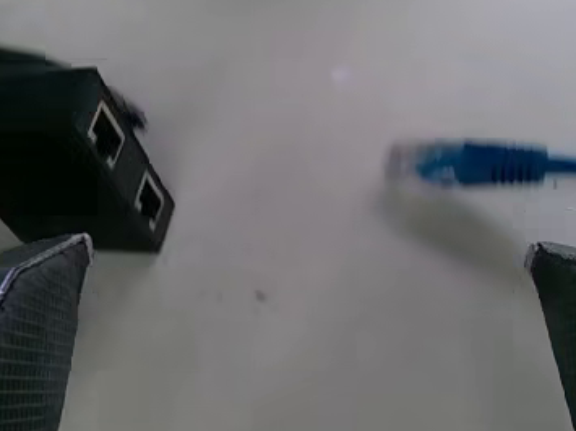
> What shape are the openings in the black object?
They are roughly rectangular, with pale outlines.
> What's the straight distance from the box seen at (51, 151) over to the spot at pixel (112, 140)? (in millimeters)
15 millimetres
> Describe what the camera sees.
A plain pale grey surface has a black block with two ports on the left and a blue cable ending in a clear plug on the right. The cable looks a little blurry and casts a soft shadow. Two dark, textured gripper fingers show at the lower left and right edges.
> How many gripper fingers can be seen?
Two gripper fingers can be seen.
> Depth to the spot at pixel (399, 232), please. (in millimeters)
169 millimetres
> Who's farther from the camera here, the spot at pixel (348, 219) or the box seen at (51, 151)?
The spot at pixel (348, 219)
